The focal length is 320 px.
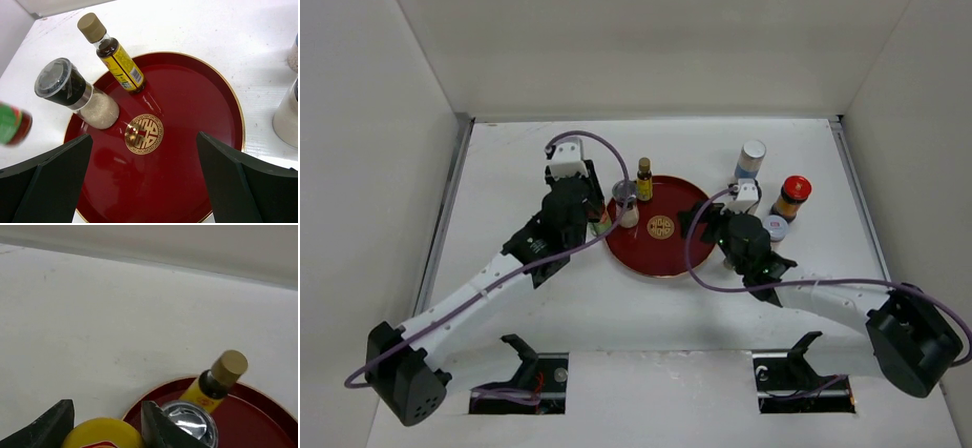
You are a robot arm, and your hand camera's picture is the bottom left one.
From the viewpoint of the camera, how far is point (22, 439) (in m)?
0.089

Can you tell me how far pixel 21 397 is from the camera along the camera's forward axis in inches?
15.90

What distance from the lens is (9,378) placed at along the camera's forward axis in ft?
1.358

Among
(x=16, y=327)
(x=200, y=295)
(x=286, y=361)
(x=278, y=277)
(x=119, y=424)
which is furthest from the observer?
(x=278, y=277)

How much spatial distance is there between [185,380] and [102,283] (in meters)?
0.223

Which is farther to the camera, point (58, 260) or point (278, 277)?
point (278, 277)

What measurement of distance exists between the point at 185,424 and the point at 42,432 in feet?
0.696

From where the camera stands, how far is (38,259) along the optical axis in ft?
1.797

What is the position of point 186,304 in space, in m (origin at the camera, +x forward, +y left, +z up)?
(0.567, -0.063, 0.054)

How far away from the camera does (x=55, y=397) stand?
41.5cm

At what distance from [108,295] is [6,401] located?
23.9cm

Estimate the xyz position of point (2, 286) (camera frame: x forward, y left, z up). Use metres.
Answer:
(0.499, 0.234, 0.080)

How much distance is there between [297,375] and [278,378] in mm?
38

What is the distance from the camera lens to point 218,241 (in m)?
0.587

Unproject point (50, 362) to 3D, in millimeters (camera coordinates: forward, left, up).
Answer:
(444, 141, -36)

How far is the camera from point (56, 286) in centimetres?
52.4

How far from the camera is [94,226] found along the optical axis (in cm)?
56.3

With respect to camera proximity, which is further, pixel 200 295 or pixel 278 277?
pixel 278 277

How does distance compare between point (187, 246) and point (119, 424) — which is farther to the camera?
point (187, 246)

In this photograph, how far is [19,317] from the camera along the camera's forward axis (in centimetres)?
47.4

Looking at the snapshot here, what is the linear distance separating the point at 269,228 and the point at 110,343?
325 millimetres

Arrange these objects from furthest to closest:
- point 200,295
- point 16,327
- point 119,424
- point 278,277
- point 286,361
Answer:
point 278,277
point 200,295
point 286,361
point 16,327
point 119,424

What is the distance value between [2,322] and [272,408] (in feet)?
1.363
